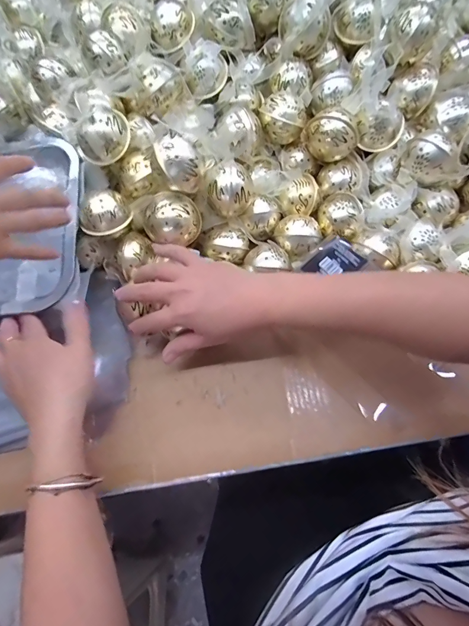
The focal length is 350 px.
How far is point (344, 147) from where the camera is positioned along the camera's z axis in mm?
412

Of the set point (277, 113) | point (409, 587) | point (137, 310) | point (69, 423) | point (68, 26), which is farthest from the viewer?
point (68, 26)

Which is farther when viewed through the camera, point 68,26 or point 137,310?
point 68,26

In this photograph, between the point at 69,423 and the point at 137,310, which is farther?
the point at 137,310

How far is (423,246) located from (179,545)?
3.430 ft

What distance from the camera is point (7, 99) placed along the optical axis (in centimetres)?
48.4

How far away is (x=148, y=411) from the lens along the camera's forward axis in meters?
0.37

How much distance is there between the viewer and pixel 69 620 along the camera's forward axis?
22.0cm

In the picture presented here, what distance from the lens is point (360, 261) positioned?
37.0 centimetres

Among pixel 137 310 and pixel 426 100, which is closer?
pixel 137 310

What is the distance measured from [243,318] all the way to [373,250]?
16.8 centimetres

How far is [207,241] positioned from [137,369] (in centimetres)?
16.6

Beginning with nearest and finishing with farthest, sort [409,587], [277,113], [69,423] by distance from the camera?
[409,587], [69,423], [277,113]

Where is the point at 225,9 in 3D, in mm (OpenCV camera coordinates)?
(-11, -345, 423)

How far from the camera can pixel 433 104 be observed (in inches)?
16.36

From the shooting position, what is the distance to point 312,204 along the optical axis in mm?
423

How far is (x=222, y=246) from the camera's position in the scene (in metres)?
0.39

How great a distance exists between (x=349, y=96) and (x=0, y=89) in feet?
1.47

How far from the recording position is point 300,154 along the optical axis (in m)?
0.45

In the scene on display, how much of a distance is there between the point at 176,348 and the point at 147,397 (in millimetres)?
78

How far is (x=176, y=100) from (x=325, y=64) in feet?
0.68

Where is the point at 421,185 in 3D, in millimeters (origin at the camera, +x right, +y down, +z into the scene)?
(214, -144, 406)

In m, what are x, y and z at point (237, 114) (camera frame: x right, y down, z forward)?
(0.003, -0.219, 0.402)
